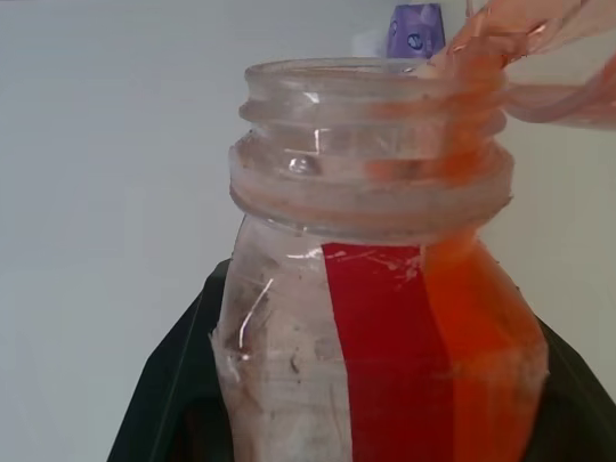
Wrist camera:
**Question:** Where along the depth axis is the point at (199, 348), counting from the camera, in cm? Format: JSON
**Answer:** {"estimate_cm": 6.8}

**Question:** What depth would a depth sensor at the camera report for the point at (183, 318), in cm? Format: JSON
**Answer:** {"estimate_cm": 7.4}

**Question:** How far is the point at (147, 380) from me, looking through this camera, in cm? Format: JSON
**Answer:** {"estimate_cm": 6.8}

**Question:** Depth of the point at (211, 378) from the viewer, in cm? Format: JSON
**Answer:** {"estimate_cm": 6.4}

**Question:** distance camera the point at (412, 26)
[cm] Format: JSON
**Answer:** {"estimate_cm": 57.8}

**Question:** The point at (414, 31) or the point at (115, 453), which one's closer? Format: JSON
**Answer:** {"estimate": "point at (115, 453)"}

